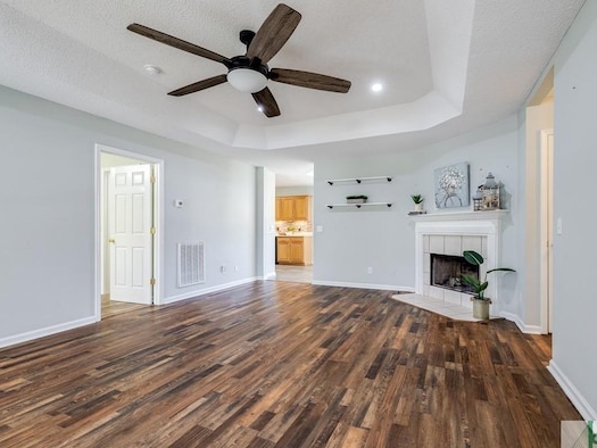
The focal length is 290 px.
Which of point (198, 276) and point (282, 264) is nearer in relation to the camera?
point (198, 276)

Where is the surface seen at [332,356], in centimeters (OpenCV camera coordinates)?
(31, 118, 257)

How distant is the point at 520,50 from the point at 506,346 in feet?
8.40

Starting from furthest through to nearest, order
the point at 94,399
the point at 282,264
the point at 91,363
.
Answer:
the point at 282,264 > the point at 91,363 > the point at 94,399

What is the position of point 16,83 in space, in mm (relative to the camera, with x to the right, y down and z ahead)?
(-2684, -1343, 2982)

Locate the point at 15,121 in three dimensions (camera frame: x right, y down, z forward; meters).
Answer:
(-2.82, -1.03, 3.12)

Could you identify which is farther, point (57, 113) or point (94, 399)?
point (57, 113)

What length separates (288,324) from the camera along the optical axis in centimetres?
346

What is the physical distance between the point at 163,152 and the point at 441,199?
431cm

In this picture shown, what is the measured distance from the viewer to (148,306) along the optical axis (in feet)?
14.7

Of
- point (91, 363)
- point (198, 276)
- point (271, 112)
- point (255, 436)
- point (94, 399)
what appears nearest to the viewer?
point (255, 436)

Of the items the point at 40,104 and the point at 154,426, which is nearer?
the point at 154,426

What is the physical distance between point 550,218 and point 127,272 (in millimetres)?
5715

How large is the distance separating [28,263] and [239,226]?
11.2 feet

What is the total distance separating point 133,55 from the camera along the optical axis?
2.94 meters

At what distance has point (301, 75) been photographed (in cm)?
253

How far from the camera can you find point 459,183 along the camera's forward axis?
13.5 ft

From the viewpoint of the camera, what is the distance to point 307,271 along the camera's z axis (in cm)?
808

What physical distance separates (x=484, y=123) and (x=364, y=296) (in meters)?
3.07

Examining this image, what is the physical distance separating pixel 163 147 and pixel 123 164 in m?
1.14

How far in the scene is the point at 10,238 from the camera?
307cm

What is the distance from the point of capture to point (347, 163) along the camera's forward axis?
569 centimetres

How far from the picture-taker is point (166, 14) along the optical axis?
92.3 inches
